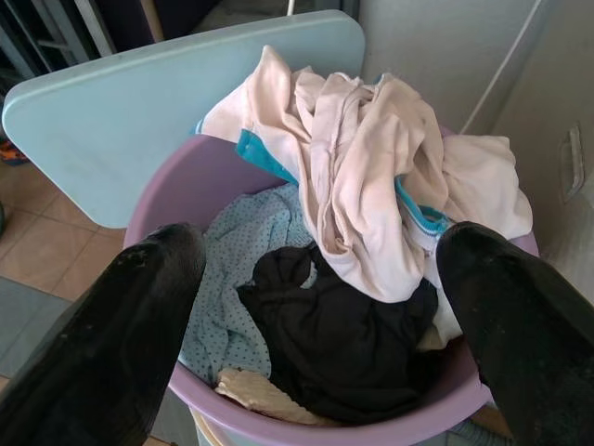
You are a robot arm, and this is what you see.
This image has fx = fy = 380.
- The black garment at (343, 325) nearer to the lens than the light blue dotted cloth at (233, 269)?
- yep
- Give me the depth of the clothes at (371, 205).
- 26.5cm
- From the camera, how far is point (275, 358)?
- 28.0cm
